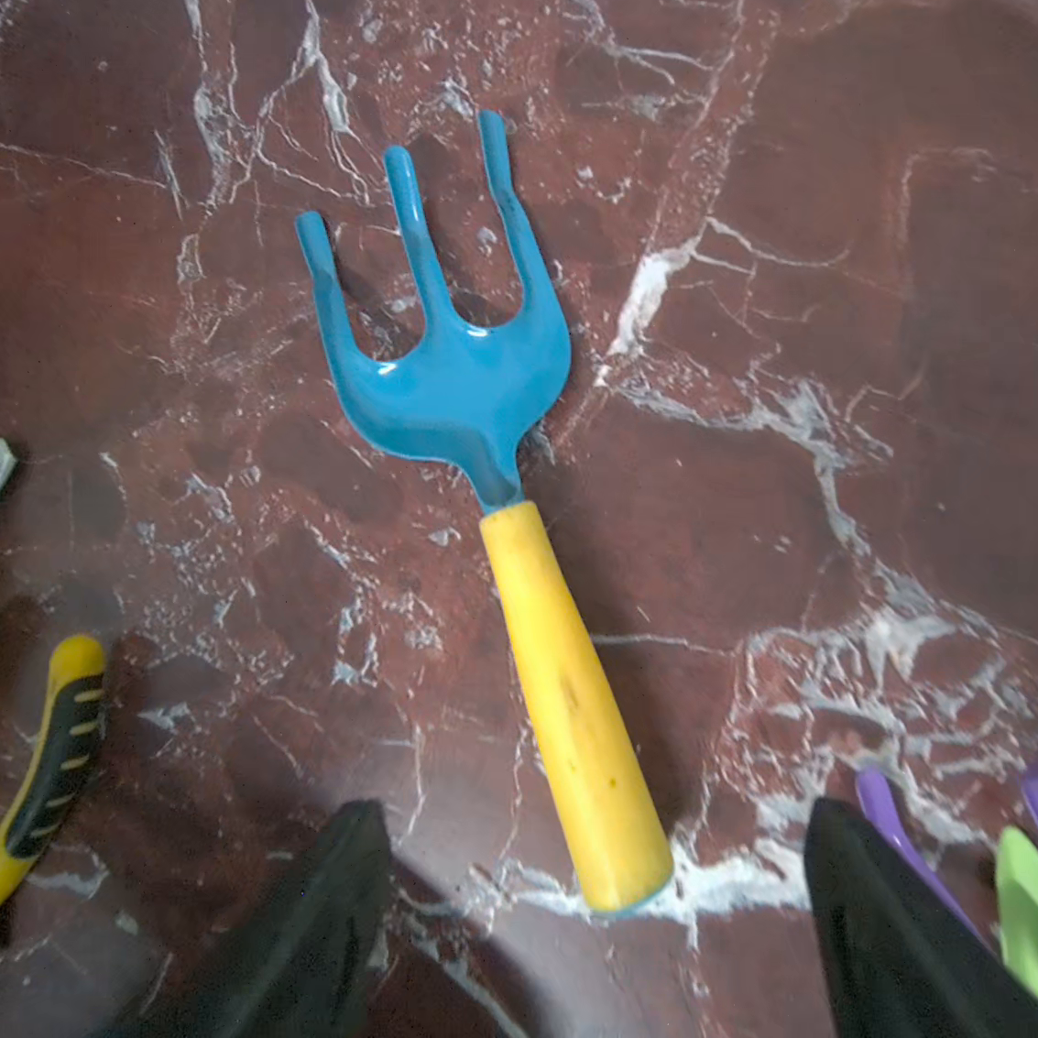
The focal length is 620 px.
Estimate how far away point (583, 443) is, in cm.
19.4
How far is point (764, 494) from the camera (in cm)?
18.7
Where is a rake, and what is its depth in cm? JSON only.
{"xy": [489, 471], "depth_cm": 18.4}
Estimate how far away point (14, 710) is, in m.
0.201
